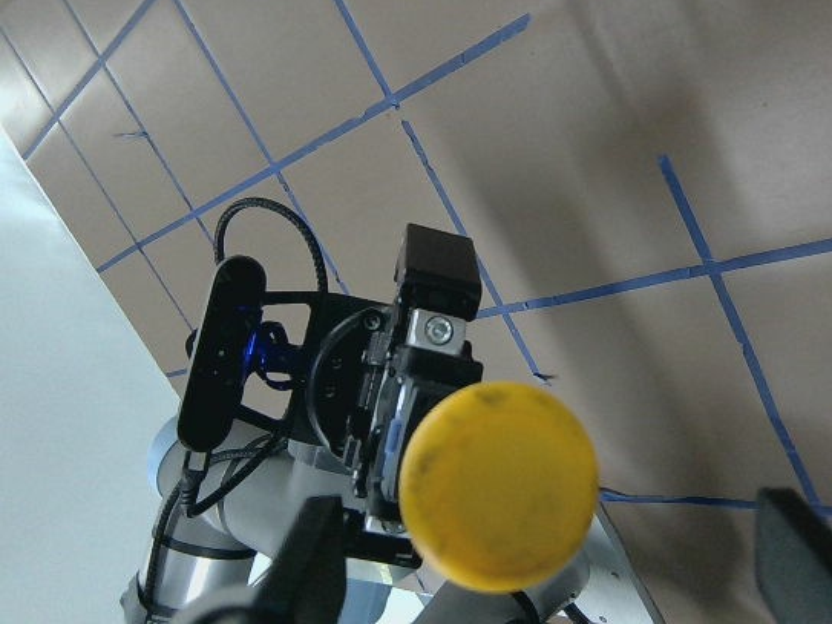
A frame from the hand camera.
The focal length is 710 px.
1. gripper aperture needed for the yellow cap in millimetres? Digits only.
45
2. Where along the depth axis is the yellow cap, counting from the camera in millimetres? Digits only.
158
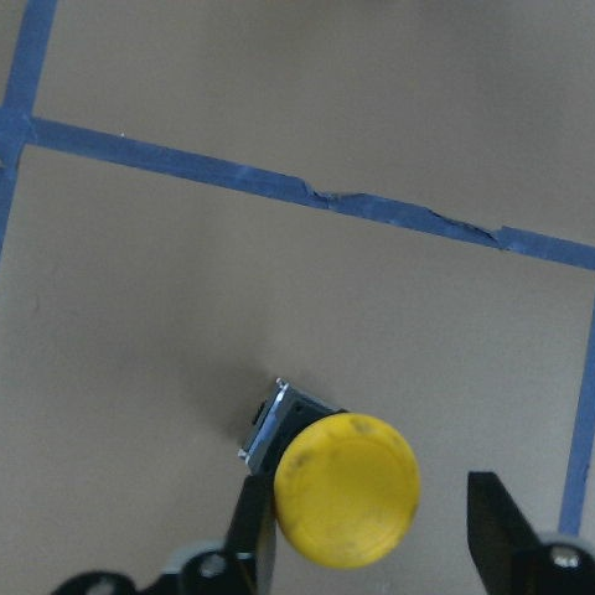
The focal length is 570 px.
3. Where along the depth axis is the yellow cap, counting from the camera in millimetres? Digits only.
139
